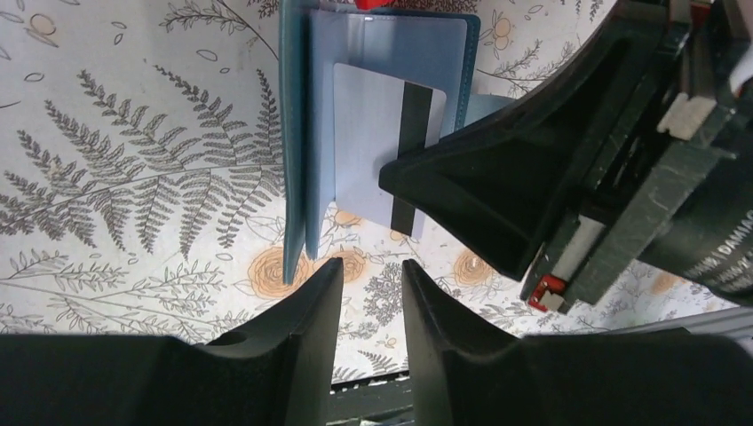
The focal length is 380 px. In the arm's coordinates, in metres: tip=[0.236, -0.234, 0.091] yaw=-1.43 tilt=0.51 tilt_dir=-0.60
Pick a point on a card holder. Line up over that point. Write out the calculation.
Card holder: pixel (392, 40)
Going straight down, the gripper lands at: (329, 192)
Error right in the picture ≈ 0.039 m
Error up in the picture ≈ 0.074 m
Picture right, in the arm's axes = (cos(yaw), sin(yaw)) = (cos(-1.43), sin(-1.43)) = (0.140, -0.990)
Picture up, in the arm's axes = (-sin(yaw), cos(yaw)) = (0.990, 0.140)
Move = error right × picture right + error up × picture up = 0.039 × (0.140, -0.990) + 0.074 × (0.990, 0.140) = (0.079, -0.028) m
Goal = tip + move = (0.236, -0.234) + (0.079, -0.028) = (0.315, -0.262) m
Distance to move = √(0.079² + (-0.028)²) = 0.084 m
Lined up before the move (within 0.02 m)? 0.084 ≥ 0.02, so no
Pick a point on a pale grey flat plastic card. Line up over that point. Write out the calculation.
Pale grey flat plastic card: pixel (368, 133)
Going straight down, the gripper lands at: (329, 192)
Error right in the picture ≈ 0.016 m
Error up in the picture ≈ 0.036 m
Picture right, in the arm's axes = (cos(yaw), sin(yaw)) = (cos(-1.43), sin(-1.43)) = (0.140, -0.990)
Picture up, in the arm's axes = (-sin(yaw), cos(yaw)) = (0.990, 0.140)
Move = error right × picture right + error up × picture up = 0.016 × (0.140, -0.990) + 0.036 × (0.990, 0.140) = (0.038, -0.011) m
Goal = tip + move = (0.236, -0.234) + (0.038, -0.011) = (0.274, -0.245) m
Distance to move = √(0.038² + (-0.011)²) = 0.040 m
Lined up before the move (within 0.02 m)? 0.040 ≥ 0.02, so no
